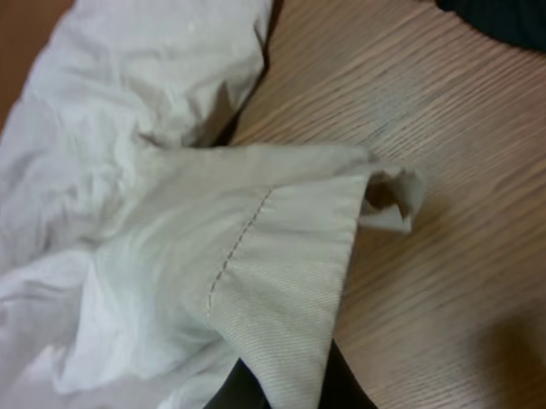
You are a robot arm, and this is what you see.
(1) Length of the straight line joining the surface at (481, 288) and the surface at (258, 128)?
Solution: From the surface at (481, 288) to the surface at (258, 128) it is 10.0 inches.
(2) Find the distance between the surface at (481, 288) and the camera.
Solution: Looking through the camera, the surface at (481, 288) is about 11.8 inches away.
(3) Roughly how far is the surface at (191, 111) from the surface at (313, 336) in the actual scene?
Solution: The straight-line distance between the surface at (191, 111) and the surface at (313, 336) is 12.9 inches.
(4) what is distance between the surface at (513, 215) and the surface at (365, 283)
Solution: The surface at (513, 215) and the surface at (365, 283) are 5.4 inches apart.
